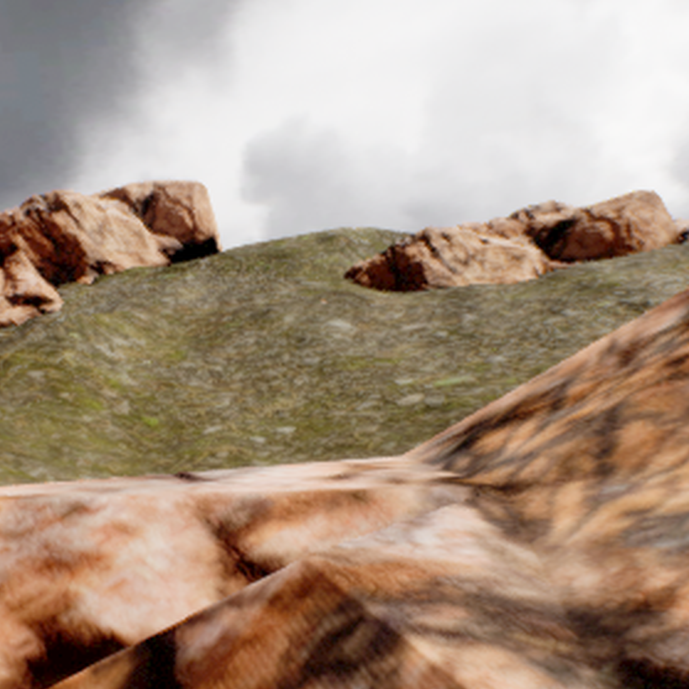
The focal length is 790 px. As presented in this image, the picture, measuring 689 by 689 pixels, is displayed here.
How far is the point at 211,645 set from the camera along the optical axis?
3.22 metres

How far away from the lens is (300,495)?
15.3ft

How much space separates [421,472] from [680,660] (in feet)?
9.17

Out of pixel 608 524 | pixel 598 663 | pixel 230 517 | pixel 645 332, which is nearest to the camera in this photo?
pixel 598 663

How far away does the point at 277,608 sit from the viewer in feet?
10.7

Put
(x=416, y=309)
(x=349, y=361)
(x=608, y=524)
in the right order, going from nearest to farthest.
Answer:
(x=608, y=524)
(x=349, y=361)
(x=416, y=309)

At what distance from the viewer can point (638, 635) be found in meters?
3.10

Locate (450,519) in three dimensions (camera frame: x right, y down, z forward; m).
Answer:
(0.54, 0.94, 4.15)

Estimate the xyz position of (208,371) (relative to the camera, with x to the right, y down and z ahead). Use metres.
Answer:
(-7.97, 1.75, 44.86)

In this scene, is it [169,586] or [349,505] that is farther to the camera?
[349,505]

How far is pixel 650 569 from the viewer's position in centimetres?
348

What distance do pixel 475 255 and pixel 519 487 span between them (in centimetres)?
6329

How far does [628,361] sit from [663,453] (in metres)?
1.50

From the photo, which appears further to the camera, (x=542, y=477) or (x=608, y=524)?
(x=542, y=477)

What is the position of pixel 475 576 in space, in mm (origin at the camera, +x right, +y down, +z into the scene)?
(574, 1064, 3561)

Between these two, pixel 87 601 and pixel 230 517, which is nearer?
pixel 87 601

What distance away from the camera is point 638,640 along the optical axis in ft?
10.1

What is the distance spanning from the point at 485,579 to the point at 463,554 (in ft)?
0.74

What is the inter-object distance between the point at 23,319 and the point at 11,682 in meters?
73.9

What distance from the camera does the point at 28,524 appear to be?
432 cm

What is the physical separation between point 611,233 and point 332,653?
6395 centimetres

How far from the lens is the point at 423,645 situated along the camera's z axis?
289 centimetres

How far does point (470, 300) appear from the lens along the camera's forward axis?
5583 cm
